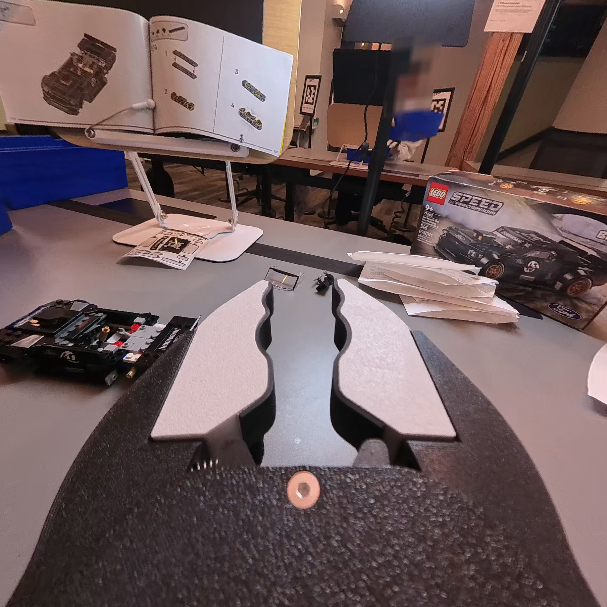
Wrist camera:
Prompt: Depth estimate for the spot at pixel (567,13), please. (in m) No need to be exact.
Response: 3.74m

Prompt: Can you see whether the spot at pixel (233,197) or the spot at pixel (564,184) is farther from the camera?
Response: The spot at pixel (564,184)

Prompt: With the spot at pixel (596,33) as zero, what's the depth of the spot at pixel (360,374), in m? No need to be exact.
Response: -3.67m

